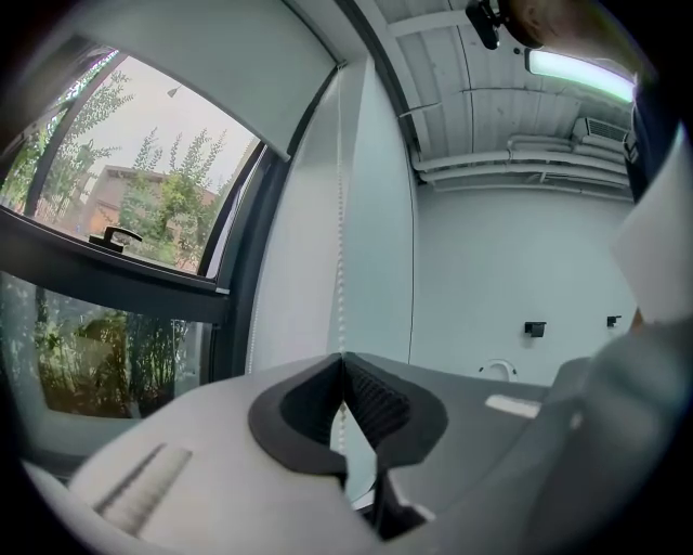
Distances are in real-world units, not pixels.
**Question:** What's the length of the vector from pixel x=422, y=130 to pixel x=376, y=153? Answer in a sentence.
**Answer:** Measured point to point, pixel x=422, y=130 and pixel x=376, y=153 are 1.343 meters apart.

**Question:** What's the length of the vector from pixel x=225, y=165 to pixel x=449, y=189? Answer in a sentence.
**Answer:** Measured point to point, pixel x=225, y=165 and pixel x=449, y=189 are 2.093 meters apart.

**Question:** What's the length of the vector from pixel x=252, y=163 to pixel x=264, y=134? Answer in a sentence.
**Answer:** Measured point to point, pixel x=252, y=163 and pixel x=264, y=134 are 0.165 meters apart.

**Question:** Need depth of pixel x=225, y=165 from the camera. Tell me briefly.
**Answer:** Along the camera's viewing axis, pixel x=225, y=165 is 0.425 meters out.

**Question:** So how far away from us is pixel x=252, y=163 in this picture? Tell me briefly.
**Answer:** From the lens, pixel x=252, y=163 is about 0.467 meters away.

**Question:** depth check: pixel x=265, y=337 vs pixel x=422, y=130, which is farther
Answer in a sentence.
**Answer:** Seen from the camera, of pixel x=265, y=337 and pixel x=422, y=130 the further one is pixel x=422, y=130.

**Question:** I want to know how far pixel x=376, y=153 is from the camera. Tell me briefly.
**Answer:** From the lens, pixel x=376, y=153 is about 0.419 meters away.

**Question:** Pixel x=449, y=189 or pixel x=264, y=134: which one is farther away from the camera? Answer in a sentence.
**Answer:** Between pixel x=449, y=189 and pixel x=264, y=134, the greater distance from the camera belongs to pixel x=449, y=189.

